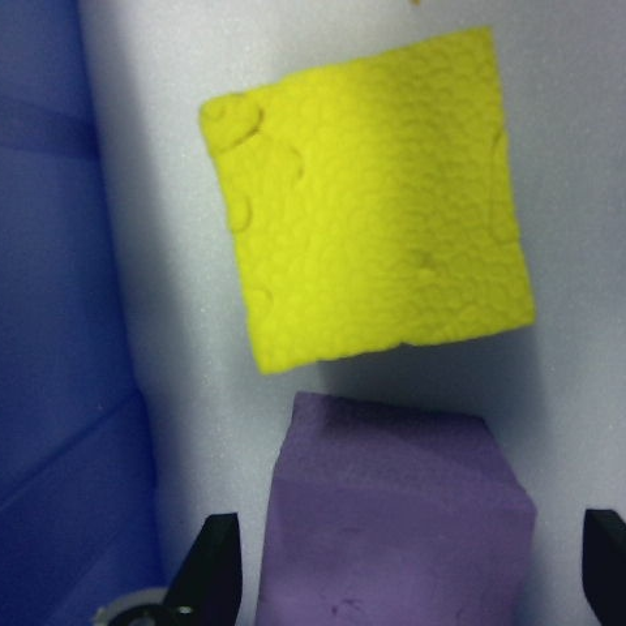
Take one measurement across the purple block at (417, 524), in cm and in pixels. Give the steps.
Actual span ≈ 6.0 cm
Endpoints: (269, 508), (532, 537)
Span in the image = √((532 - 269)² + (537 - 508)²) = 265 px
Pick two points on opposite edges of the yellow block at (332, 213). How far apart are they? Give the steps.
Actual span ≈ 5.6 cm
Endpoints: (232, 235), (509, 176)
Span in the image = √((509 - 232)² + (235 - 176)²) = 283 px
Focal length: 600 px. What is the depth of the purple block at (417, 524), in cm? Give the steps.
Distance from the camera = focal length × actual span / span in the image = 600 × 6.0 / 265 = 13.6 cm
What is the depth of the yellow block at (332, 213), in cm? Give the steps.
Distance from the camera = focal length × actual span / span in the image = 600 × 5.6 / 283 = 11.9 cm
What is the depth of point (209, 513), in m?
0.194
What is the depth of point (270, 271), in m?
0.123
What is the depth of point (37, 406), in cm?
14.3
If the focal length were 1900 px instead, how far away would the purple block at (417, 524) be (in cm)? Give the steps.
Distance from the camera = focal length × actual span / span in the image = 1900 × 6.0 / 265 = 43.0 cm
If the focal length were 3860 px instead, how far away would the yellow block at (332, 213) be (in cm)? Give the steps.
Distance from the camera = focal length × actual span / span in the image = 3860 × 5.6 / 283 = 76.4 cm
